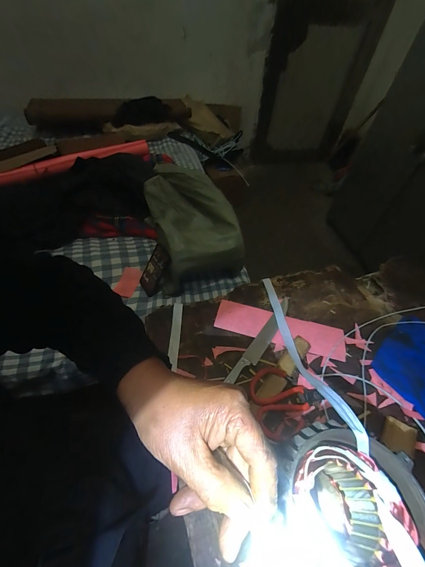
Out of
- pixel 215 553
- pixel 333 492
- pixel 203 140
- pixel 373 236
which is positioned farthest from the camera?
pixel 203 140

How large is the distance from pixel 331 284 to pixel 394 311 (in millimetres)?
144

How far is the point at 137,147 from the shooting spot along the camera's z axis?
114.8 centimetres

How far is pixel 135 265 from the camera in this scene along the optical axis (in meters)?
0.883

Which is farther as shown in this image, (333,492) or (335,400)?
(333,492)

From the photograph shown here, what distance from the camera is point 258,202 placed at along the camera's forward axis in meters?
1.830

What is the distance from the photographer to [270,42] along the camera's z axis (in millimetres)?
1677

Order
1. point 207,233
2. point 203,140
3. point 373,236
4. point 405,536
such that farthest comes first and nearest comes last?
point 203,140 → point 373,236 → point 207,233 → point 405,536

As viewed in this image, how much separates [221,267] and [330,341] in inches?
16.15

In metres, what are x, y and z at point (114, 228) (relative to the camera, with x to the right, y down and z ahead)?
(-0.381, -0.213, 0.982)

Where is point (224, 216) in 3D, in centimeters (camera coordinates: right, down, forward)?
(3.9, -21.4, 80.2)

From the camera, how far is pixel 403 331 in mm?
542

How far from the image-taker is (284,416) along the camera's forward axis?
43.0 cm

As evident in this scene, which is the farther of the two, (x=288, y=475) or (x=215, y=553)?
(x=215, y=553)

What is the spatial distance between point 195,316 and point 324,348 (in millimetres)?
271

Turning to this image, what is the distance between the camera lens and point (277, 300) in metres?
0.581

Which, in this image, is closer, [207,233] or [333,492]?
[333,492]

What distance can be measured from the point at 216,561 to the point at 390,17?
9.493 feet

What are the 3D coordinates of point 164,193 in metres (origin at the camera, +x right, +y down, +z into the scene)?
(-0.171, -0.322, 0.904)

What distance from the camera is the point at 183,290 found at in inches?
32.36

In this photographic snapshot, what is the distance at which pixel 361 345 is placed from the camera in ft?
1.712

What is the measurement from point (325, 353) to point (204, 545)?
35.9 centimetres

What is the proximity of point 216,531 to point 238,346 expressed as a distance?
0.889 ft
